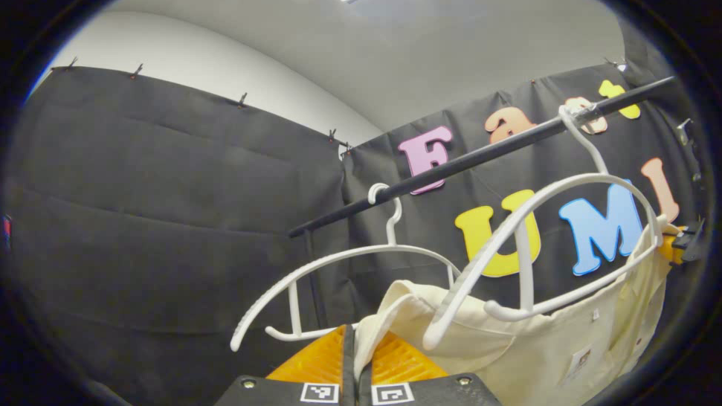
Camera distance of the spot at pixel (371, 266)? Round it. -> approx. 101 cm
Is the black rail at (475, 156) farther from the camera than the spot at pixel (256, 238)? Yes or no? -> no
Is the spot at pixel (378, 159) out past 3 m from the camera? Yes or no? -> no
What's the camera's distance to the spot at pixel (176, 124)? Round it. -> approx. 68 cm
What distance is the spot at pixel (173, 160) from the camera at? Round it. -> approx. 63 cm
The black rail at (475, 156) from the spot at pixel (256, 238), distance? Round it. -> approx. 76 cm
